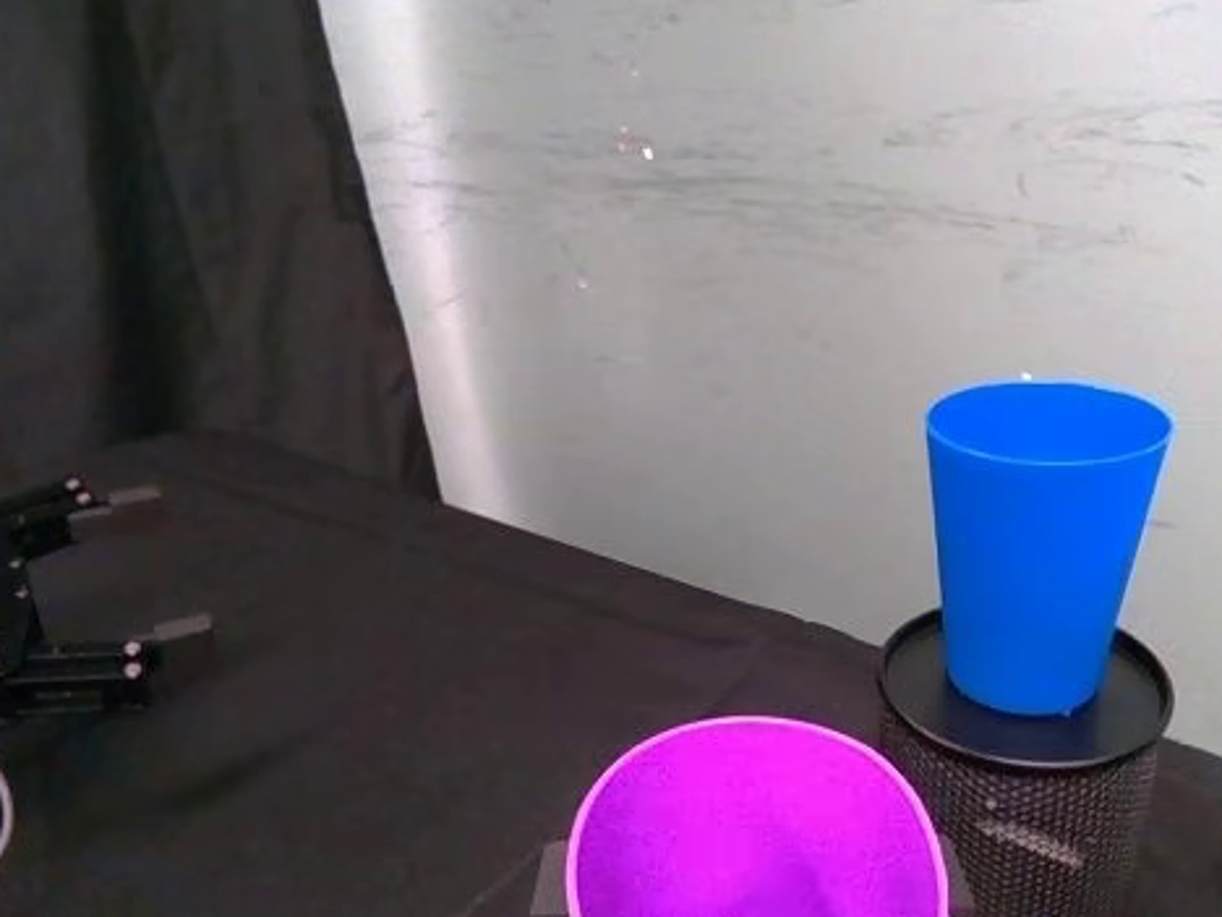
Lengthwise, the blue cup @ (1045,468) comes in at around 9.5 cm.
